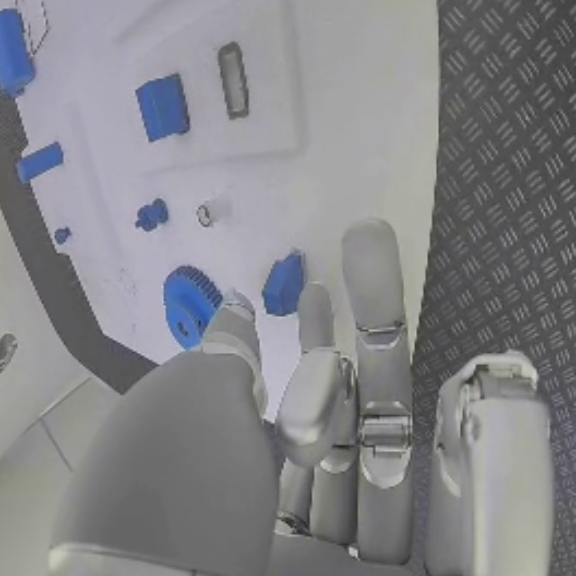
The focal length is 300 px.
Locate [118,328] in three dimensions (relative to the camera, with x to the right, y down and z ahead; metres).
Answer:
(-0.192, 0.031, 0.303)

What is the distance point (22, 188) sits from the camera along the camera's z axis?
309mm

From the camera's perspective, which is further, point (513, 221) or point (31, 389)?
point (31, 389)

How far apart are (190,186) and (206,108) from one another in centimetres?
4.2

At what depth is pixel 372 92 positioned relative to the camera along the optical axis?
90mm

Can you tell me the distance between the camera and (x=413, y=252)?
108 millimetres

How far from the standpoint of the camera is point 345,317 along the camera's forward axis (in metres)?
0.139

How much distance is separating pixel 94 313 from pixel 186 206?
25.4 centimetres

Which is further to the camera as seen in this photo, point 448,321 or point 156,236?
point 156,236

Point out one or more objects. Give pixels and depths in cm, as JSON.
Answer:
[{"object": "disc", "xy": [188, 304], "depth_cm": 18.2}]

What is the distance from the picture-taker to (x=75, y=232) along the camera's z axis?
0.244m

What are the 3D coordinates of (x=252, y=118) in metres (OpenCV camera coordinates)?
(-0.013, -0.054, 0.112)

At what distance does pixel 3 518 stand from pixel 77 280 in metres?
1.268

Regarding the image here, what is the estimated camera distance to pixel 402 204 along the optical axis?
0.335ft

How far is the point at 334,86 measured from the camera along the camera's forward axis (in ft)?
0.312

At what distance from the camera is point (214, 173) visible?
141 mm

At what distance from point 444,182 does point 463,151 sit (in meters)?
0.011
